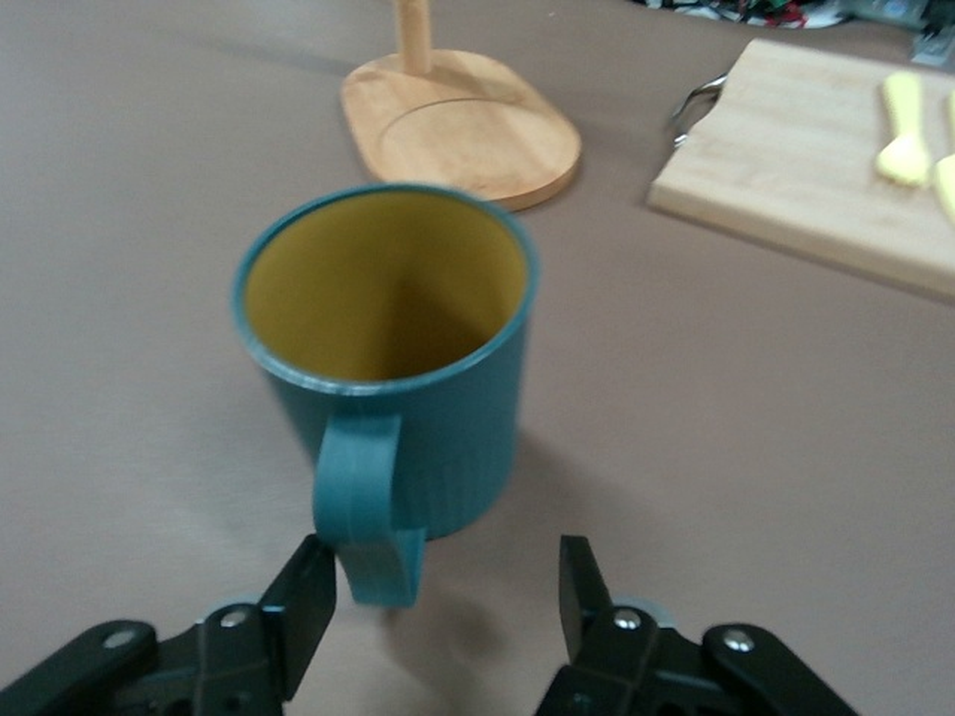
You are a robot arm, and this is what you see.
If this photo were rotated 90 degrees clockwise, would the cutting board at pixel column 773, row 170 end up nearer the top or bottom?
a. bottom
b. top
a. bottom
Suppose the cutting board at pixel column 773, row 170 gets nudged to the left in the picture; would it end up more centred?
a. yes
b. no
a. yes
